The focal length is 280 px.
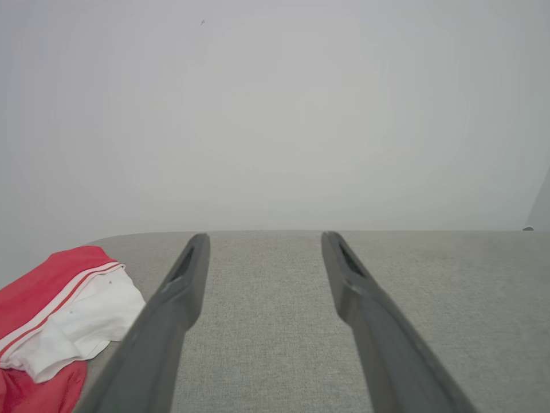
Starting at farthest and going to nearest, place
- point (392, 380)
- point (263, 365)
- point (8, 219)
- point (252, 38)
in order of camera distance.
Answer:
point (8, 219) → point (252, 38) → point (263, 365) → point (392, 380)

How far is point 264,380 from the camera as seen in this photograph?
9.40 inches

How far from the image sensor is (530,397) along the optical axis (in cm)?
22.1

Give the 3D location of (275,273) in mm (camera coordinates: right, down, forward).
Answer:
(0, 86, 366)

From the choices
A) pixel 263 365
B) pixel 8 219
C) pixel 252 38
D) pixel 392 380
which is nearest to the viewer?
pixel 392 380

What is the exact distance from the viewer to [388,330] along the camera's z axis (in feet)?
0.21

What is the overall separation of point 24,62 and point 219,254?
1.686ft

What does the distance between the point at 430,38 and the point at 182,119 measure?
497 millimetres

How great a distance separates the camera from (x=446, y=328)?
27.8 centimetres

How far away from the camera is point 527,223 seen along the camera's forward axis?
0.72m

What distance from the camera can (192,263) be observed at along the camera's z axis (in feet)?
0.28

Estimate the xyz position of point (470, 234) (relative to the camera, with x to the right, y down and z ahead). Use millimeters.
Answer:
(307, 44, 448)

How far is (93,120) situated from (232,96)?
27.7 cm

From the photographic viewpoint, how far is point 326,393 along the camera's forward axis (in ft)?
0.75

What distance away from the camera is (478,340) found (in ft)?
0.87

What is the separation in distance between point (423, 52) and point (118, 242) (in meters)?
0.66

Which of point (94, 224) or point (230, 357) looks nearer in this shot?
point (230, 357)

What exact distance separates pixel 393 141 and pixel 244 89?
0.33 meters

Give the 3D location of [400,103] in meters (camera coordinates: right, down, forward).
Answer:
(0.251, -0.207, 0.564)

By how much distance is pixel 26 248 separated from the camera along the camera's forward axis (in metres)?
0.65

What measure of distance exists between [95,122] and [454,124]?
28.88 inches

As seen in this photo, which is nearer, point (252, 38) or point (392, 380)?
point (392, 380)

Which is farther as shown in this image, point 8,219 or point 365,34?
point 8,219
